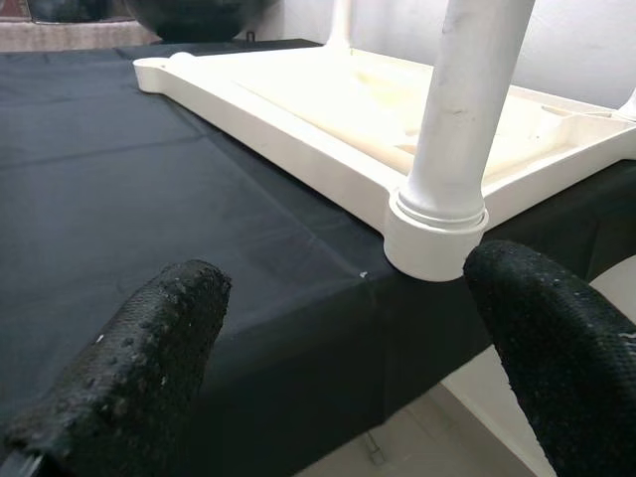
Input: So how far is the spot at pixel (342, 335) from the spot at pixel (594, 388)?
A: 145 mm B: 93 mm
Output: A
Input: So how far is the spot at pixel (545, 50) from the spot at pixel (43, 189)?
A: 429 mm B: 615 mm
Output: B
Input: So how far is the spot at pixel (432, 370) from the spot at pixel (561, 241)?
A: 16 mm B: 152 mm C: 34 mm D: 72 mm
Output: B
